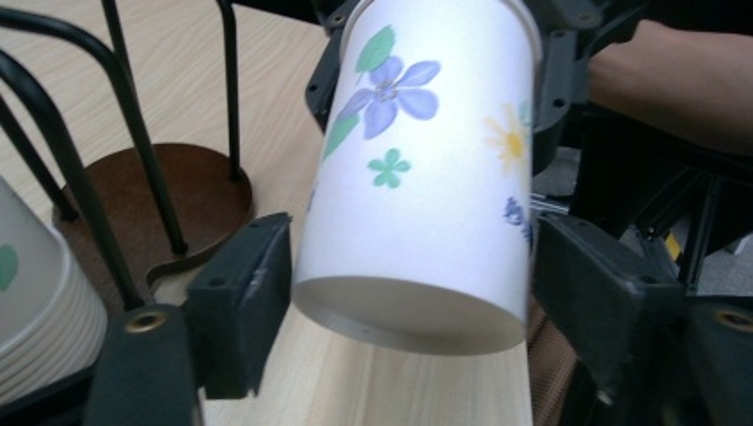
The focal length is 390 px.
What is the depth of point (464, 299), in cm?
7.5
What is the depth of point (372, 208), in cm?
7.8
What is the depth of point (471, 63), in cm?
9.2
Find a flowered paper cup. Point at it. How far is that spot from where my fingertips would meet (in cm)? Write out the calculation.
Where the fingertips would meet: pixel (409, 238), depth: about 11.4 cm
Flowered paper cup: pixel (411, 277), depth: about 7.2 cm
Forward = object depth - fingertip depth = 7.2 - 11.4 = -4.2 cm
Right of the fingertips: about -0.3 cm
Down from the fingertips: about 0.5 cm
Straight-line distance = sqrt(forward^2 + right^2 + down^2) = sqrt((-4.2)^2 + (-0.3)^2 + 0.5^2) = 4.2 cm
